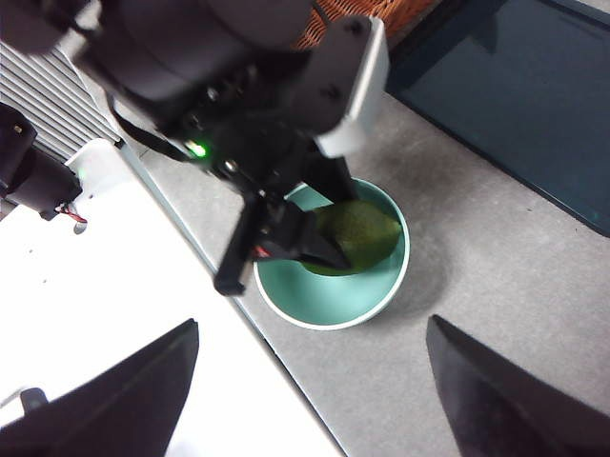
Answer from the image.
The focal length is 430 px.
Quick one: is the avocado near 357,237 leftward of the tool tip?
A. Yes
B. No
B

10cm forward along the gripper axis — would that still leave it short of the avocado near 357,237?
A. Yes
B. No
A

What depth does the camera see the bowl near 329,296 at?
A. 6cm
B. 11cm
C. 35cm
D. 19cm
C

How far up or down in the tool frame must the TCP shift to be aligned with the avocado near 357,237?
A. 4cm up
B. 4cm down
B

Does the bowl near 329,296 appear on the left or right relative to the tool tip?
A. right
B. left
A

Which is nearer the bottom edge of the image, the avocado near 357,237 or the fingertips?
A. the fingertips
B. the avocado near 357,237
A

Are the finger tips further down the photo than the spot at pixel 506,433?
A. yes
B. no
B

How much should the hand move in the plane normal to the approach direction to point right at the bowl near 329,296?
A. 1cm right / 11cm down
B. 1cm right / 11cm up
A

